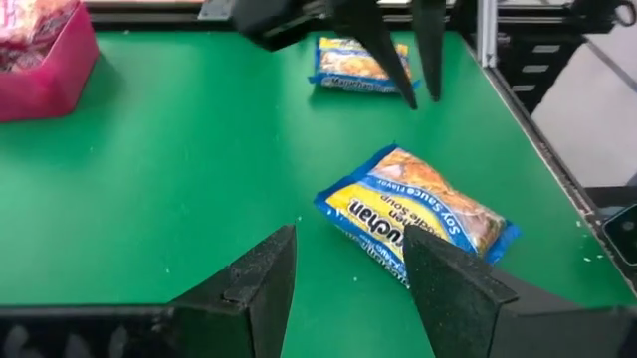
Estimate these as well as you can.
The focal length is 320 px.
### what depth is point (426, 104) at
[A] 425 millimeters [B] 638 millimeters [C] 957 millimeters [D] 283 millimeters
[A]

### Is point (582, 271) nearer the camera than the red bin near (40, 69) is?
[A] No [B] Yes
[B]

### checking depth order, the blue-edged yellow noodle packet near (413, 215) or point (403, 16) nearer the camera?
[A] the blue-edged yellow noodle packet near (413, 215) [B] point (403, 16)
[A]

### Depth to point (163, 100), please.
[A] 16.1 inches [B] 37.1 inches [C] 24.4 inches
[A]

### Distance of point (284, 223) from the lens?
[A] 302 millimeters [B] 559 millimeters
[A]

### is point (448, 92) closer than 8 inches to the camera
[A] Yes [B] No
[B]

